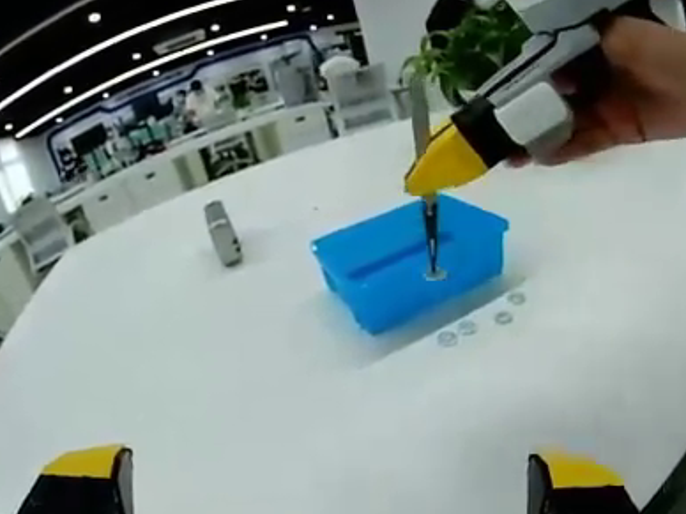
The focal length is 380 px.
Question: Quick one: depth of the spot at column 168, row 20? Use a full sentence.
Answer: From the lens, the spot at column 168, row 20 is about 3.65 m away.

Question: how far away is the spot at column 290, row 39 from the camera in this shot
Use a full sentence.
Answer: From where the picture was taken, the spot at column 290, row 39 is about 4.81 m away.

Question: The spot at column 327, row 359 vs the spot at column 151, row 186, which is nearer the lens? Use a full sentence.
Answer: From the camera's viewpoint, the closer of the spot at column 327, row 359 and the spot at column 151, row 186 is the spot at column 327, row 359.

Question: Which of the spot at column 106, row 151 and the spot at column 227, row 398 is at the greater distance from the camera? Use a full sentence.
Answer: Of the two, the spot at column 106, row 151 and the spot at column 227, row 398, the farther is the spot at column 106, row 151.

Question: Is the spot at column 276, row 181 more distant from the camera than 2 m? Return a boolean.
Answer: false

